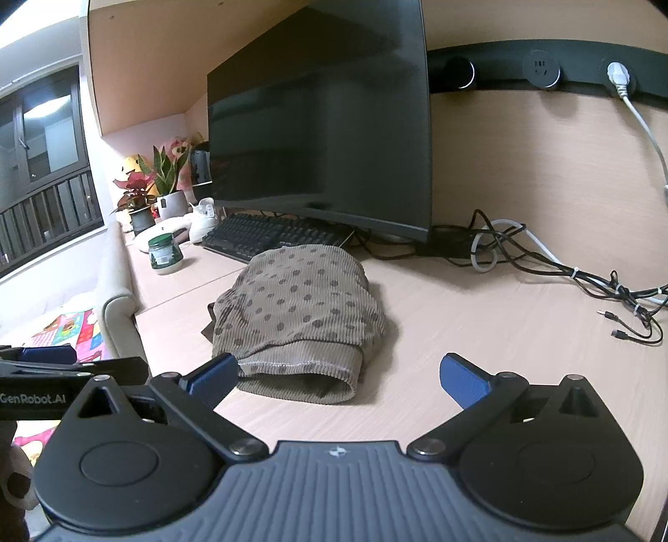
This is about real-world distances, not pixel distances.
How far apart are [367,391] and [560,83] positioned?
49.4 cm

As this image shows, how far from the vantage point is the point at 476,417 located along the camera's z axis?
0.067 metres

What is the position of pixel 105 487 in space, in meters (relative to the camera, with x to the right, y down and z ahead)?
(-0.041, 0.035, 0.035)

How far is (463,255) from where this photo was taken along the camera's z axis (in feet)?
1.676

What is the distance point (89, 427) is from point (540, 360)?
0.365 metres

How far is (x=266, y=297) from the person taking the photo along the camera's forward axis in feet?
1.227

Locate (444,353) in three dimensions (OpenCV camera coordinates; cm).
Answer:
(11.4, 7.4, 32.4)

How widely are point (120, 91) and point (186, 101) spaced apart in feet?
1.800

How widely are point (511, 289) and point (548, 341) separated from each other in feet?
0.407

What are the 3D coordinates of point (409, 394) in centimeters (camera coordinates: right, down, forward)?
(6.7, 10.3, 28.1)

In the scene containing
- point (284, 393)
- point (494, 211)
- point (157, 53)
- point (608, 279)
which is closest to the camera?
point (284, 393)

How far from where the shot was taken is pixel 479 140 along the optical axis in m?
0.456

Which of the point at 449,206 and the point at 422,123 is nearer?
the point at 422,123

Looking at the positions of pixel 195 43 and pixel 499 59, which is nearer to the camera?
pixel 499 59

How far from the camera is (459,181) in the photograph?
0.520 m

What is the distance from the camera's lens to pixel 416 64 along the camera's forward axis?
0.978 ft

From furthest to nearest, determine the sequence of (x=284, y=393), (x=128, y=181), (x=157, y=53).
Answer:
(x=128, y=181)
(x=157, y=53)
(x=284, y=393)

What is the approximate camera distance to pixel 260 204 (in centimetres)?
66.5

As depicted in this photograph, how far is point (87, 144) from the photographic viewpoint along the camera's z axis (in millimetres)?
1567

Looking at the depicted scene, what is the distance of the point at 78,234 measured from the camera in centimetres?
177.5

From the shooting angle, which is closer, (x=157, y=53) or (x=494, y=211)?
(x=494, y=211)

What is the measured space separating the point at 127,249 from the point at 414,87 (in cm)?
103.3

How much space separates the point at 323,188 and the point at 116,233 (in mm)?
1090
